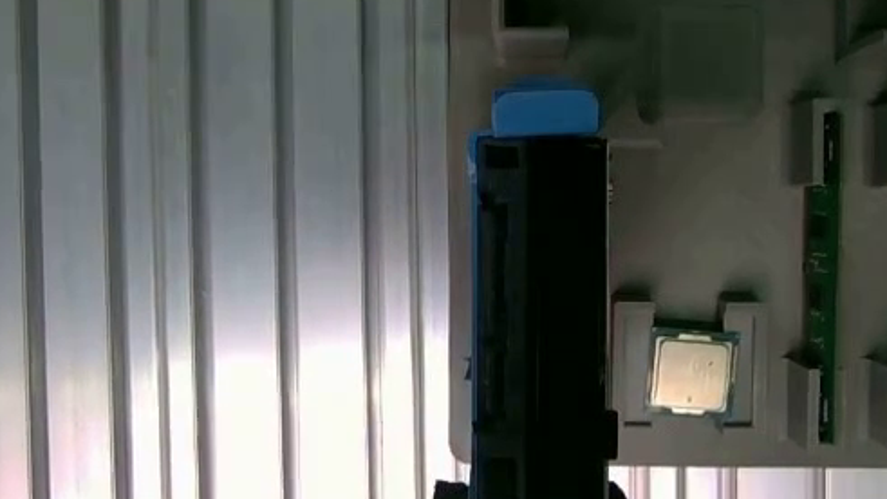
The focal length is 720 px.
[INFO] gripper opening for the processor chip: 0.03 m
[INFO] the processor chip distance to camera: 0.30 m
